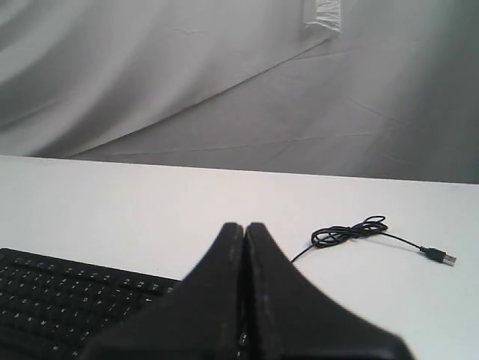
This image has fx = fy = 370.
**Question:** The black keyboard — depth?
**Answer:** 41.0 cm.

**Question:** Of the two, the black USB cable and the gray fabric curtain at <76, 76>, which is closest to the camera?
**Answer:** The black USB cable, I think.

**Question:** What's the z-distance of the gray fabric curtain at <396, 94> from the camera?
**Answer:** It's roughly 100.8 cm from the lens.

